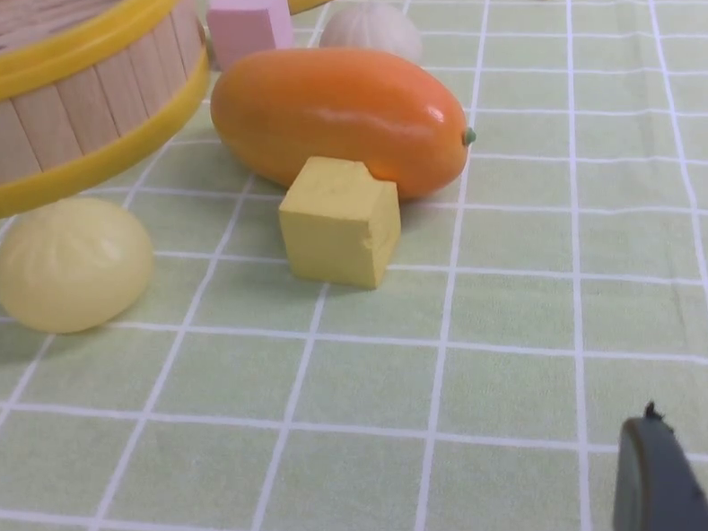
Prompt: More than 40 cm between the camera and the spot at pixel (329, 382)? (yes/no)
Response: No

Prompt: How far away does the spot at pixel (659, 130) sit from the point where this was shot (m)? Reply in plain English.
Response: The depth of the spot at pixel (659, 130) is 0.373 m.

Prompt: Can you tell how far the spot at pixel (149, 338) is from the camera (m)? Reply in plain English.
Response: The distance between the lens and the spot at pixel (149, 338) is 0.307 m.

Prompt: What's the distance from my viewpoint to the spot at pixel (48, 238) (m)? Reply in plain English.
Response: The spot at pixel (48, 238) is at a depth of 0.295 m.

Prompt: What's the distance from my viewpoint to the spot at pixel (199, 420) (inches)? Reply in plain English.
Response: The spot at pixel (199, 420) sits 10.9 in from the camera.

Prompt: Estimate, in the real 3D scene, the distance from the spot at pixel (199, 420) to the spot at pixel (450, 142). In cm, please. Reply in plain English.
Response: The spot at pixel (450, 142) lies at a distance from the spot at pixel (199, 420) of about 14.1 cm.

